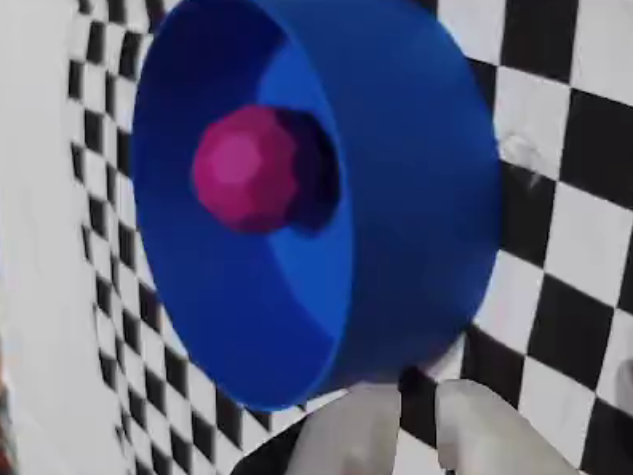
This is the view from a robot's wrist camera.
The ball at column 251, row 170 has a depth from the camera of 21.4 cm.
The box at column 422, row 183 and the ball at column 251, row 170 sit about 5.8 cm from each other.
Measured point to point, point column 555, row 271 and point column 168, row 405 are 23.0 cm apart.
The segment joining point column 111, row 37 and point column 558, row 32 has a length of 23.5 cm.
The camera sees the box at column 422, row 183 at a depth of 17.0 cm.
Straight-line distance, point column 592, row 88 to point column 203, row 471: 24.9 cm.
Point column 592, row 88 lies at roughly 16.1 cm from the camera.
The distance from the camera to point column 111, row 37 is 35.2 cm.
